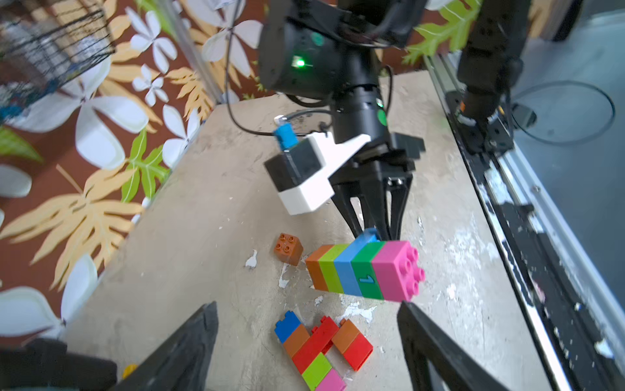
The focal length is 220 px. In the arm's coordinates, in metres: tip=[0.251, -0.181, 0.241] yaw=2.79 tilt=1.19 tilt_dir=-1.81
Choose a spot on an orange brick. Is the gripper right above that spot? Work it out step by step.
Orange brick: at (294, 342)
Spot straight below the gripper: (358, 361)
Offset right in the picture ≈ -0.078 m
Offset up in the picture ≈ 0.020 m
Picture right, in the arm's axes = (cos(yaw), sin(yaw)) = (cos(2.79), sin(2.79)) = (-0.939, 0.344)
Picture up, in the arm's axes = (-sin(yaw), cos(yaw)) = (-0.344, -0.939)
Move = offset right * picture right + offset up * picture up = -0.078 * (-0.939, 0.344) + 0.020 * (-0.344, -0.939) = (0.066, -0.046) m
New position = tip + move = (0.251, -0.181) + (0.066, -0.046) = (0.317, -0.227) m
Distance to move = sqrt(0.066^2 + (-0.046)^2) = 0.080 m
Lined up (within 0.02 m)? 0.080 >= 0.02, so no
